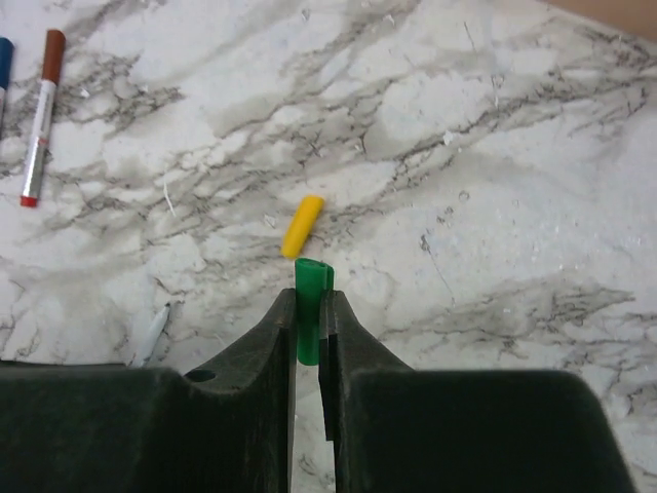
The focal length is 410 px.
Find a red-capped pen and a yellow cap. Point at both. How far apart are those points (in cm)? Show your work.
Red-capped pen: at (39, 113), depth ≈ 31.0 cm
Yellow cap: at (302, 225), depth ≈ 24.7 cm
Offset across the image ≈ 22.8 cm
Depth offset = 31.0 - 24.7 = 6.3 cm
Straight-line distance = √(offset across the image² + depth offset²) = √(22.8² + 6.3²) = 23.7 cm
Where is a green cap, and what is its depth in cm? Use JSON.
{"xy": [311, 279], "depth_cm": 14.2}
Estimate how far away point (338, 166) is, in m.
0.256
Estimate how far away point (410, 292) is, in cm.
23.7
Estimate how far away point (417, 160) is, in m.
0.245
